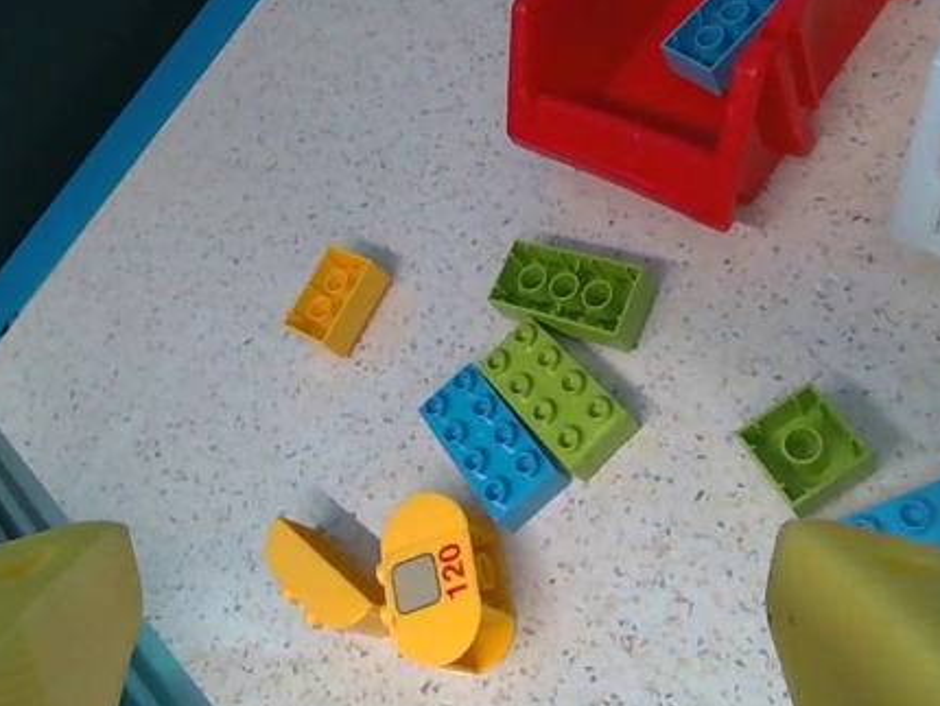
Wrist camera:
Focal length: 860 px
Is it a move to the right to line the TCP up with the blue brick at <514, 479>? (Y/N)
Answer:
Y
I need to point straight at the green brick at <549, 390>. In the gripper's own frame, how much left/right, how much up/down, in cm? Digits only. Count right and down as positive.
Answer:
(4.2, 13.2)
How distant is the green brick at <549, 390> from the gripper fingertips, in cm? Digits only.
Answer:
25.7
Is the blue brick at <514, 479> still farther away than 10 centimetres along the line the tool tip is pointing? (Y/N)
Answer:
Y
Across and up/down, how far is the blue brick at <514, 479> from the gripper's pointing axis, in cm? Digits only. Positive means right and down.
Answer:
(2.8, 15.7)
